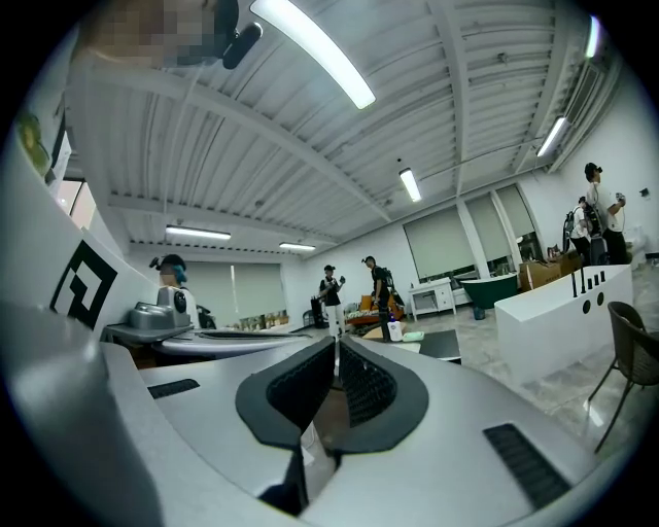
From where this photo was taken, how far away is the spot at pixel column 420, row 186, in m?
2.94

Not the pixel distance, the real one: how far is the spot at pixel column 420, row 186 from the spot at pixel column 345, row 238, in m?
2.65

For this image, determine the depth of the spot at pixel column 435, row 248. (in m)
3.68

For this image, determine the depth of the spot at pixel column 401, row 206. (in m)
3.71

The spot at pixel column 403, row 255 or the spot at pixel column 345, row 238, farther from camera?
spot at pixel column 345, row 238

